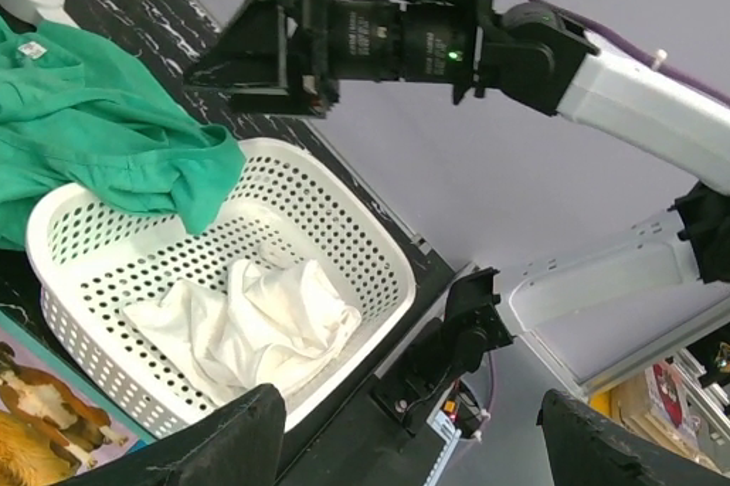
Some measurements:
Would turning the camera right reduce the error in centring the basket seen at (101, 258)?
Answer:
No.
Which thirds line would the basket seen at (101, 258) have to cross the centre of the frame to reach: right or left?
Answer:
Right.
